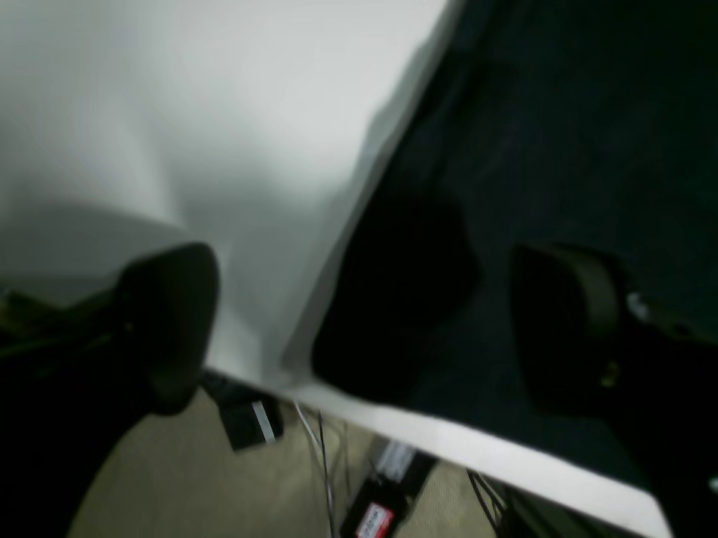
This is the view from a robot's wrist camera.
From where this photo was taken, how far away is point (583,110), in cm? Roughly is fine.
14 centimetres
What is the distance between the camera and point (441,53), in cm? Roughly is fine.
13 centimetres
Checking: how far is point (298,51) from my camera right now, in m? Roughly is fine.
0.13 metres
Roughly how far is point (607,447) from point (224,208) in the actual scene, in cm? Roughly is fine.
16 centimetres
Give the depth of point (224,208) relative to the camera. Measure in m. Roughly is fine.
0.13 metres
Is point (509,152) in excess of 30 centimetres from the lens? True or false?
False
